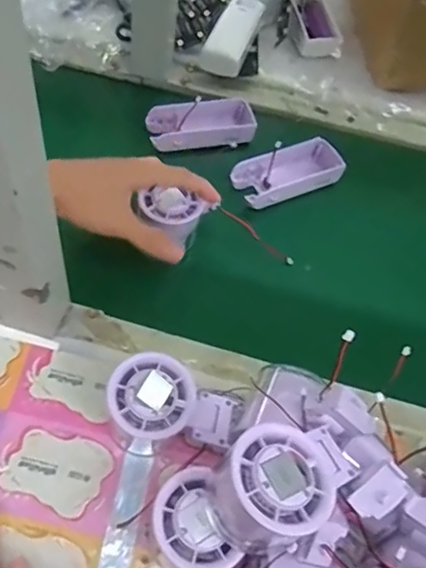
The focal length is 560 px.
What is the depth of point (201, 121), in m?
0.574
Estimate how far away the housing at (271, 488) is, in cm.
32.3
